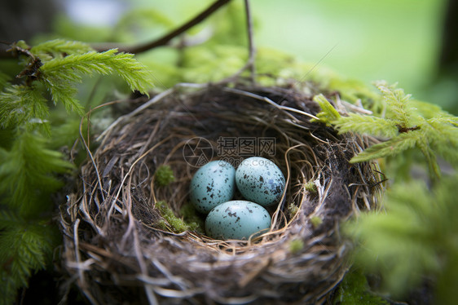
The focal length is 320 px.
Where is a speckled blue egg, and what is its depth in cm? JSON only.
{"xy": [237, 220], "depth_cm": 13.7}
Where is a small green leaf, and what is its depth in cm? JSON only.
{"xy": [326, 111], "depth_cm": 13.3}
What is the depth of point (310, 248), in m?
0.107
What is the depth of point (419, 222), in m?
0.087
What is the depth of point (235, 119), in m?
0.169
